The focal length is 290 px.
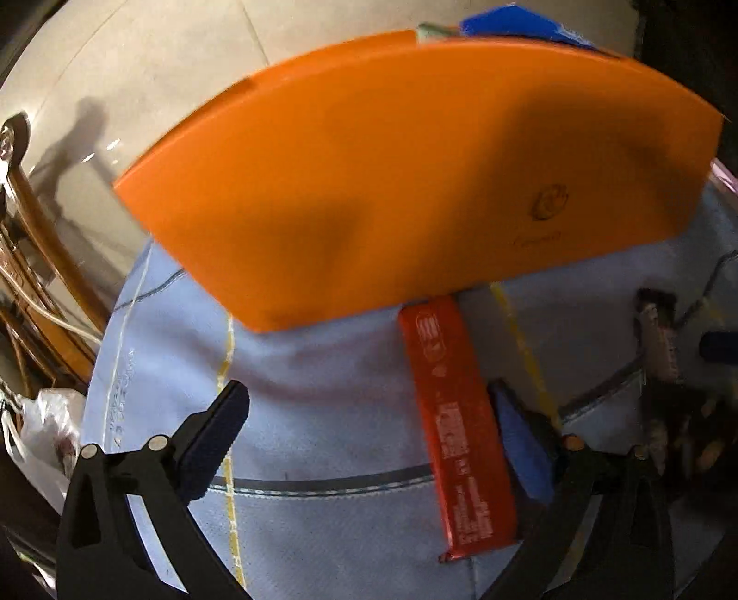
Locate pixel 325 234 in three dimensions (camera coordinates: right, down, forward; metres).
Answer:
(-0.016, -0.025, 0.103)

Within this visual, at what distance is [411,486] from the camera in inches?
4.34

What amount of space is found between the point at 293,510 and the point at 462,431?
9.5cm

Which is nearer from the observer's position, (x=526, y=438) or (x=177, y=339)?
(x=526, y=438)

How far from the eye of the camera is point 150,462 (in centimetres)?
5.4

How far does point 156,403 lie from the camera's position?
17.1cm

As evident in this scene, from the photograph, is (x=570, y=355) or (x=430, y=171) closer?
(x=430, y=171)

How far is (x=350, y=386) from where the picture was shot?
0.476 ft

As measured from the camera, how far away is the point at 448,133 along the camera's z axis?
72 mm

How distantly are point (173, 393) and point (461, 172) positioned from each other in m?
0.231

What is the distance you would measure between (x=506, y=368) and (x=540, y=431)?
2.25 inches

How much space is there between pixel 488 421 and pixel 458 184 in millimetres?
94

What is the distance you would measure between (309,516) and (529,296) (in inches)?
6.71

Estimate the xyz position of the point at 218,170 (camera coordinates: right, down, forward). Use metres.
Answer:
(-0.047, -0.041, 0.073)

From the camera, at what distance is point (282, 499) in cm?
11.8

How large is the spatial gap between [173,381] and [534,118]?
26.4 centimetres

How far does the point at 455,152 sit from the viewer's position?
0.255ft

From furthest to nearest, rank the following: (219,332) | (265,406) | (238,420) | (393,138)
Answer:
1. (219,332)
2. (265,406)
3. (238,420)
4. (393,138)

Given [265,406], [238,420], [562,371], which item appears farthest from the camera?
[265,406]

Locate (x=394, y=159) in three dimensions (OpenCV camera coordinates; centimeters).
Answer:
(0.8, -4.3, 8.0)

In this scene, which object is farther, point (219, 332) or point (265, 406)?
point (219, 332)

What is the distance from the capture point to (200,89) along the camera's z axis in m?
0.206

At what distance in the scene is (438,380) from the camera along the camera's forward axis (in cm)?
12.1
